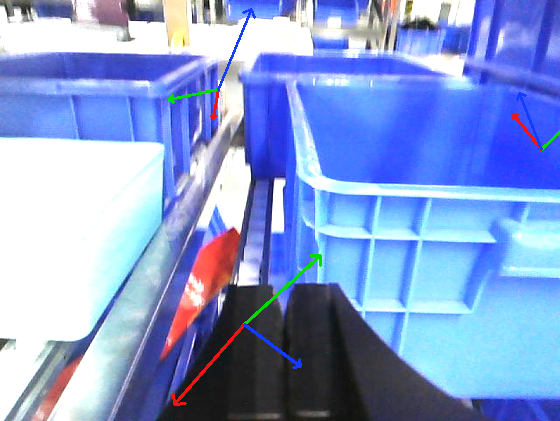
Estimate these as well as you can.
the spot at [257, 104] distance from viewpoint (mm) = 672
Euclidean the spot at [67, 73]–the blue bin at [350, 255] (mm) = 785
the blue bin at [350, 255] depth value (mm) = 262
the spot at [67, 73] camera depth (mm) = 843
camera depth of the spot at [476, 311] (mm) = 279
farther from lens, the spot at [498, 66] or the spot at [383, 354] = spot at [498, 66]
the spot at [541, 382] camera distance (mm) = 309
